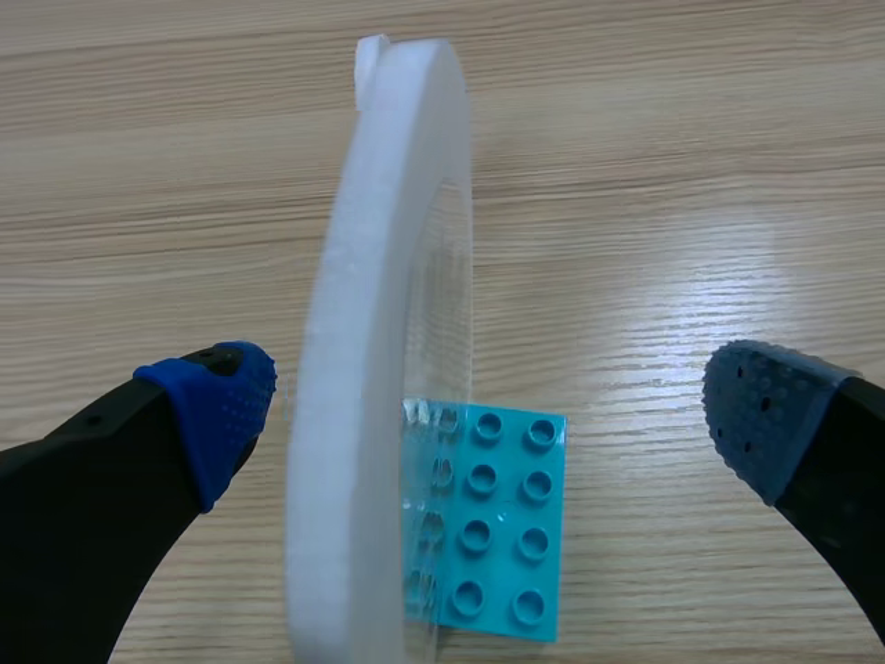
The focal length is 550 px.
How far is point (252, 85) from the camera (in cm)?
29.9
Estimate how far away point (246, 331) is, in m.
0.221
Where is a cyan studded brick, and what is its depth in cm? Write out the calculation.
Position in the image: (506, 520)
Endpoints: (476, 633), (485, 406)
Apparent size = sqrt((485 - 476)^2 + (633 - 406)^2) = 227 px
Real size ≈ 6.3 cm
Depth = focal length * real size / apparent size = 550 * 6.3 / 227 = 15.3 cm
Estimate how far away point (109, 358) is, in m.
0.221
